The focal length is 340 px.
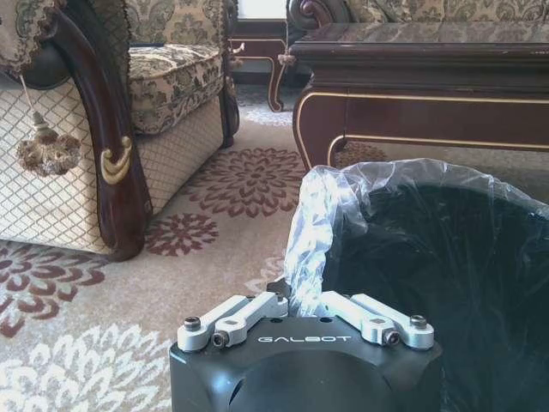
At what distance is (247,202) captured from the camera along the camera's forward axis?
1.125 m

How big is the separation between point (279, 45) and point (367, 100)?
1.291 metres

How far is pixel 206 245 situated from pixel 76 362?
0.404 metres

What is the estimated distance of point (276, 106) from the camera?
202.5cm

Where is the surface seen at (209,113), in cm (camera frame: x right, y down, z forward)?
(-24.8, -36.9, 127.5)

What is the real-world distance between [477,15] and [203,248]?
2.071 metres

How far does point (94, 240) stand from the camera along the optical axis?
77.7 centimetres

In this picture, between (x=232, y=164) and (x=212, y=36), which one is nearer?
(x=212, y=36)

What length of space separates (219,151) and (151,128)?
63.8 cm

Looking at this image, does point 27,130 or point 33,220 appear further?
point 33,220

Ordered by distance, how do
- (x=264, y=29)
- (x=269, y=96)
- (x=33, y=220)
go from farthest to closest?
(x=269, y=96), (x=264, y=29), (x=33, y=220)

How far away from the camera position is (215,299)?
2.484ft

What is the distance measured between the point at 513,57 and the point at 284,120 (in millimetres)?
1358

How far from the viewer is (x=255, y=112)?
2.037 metres

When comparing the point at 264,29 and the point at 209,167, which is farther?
the point at 264,29

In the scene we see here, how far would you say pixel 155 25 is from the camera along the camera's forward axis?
1.259m

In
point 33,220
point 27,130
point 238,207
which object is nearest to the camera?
point 27,130

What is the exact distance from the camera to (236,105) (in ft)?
4.938

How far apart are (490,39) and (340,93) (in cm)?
30.2

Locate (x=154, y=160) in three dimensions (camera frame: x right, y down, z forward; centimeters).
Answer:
(-33.6, -14.3, 94.0)

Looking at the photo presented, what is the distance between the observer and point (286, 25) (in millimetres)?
1717

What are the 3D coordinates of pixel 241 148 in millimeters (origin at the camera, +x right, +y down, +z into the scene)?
(-153, -281, 1527)

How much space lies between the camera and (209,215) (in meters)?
1.062
